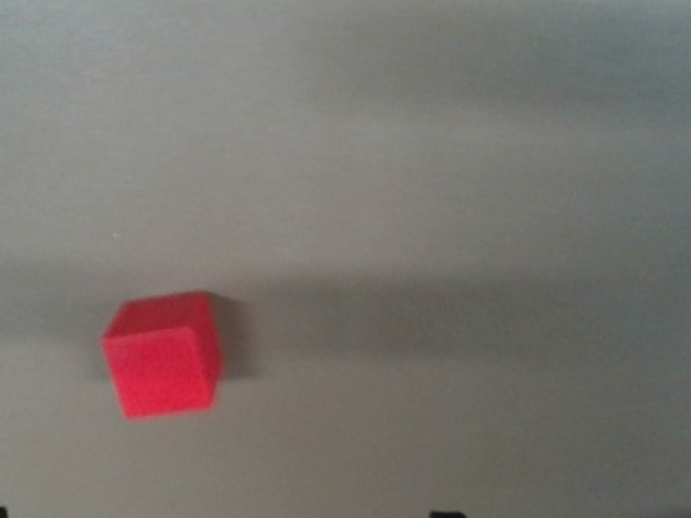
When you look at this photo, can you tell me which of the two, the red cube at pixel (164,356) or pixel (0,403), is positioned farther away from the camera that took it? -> pixel (0,403)
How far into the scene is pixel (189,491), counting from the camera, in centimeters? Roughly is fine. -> 30 cm
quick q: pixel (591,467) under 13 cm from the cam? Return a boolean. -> false
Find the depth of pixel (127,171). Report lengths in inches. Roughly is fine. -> 10 in
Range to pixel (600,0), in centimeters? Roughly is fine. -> 24 cm
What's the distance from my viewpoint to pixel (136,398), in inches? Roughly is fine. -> 10 in
